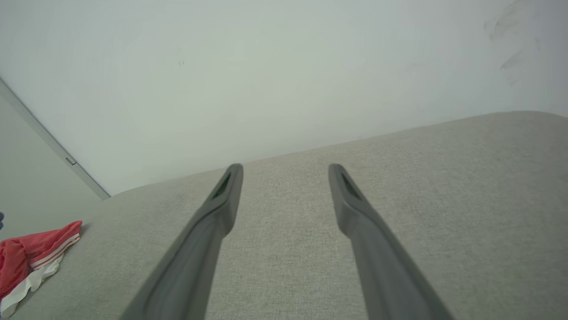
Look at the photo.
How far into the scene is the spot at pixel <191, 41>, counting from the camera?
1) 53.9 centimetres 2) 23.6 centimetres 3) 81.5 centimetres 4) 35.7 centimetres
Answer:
1
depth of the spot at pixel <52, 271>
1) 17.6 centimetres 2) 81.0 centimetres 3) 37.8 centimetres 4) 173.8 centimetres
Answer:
3
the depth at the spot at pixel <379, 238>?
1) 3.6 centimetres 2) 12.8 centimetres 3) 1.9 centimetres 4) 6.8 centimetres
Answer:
4
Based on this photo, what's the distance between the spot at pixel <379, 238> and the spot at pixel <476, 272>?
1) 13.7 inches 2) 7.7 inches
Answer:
2
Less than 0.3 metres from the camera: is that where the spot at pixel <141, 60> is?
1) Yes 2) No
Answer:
2
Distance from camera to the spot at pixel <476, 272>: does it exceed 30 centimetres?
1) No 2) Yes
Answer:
1
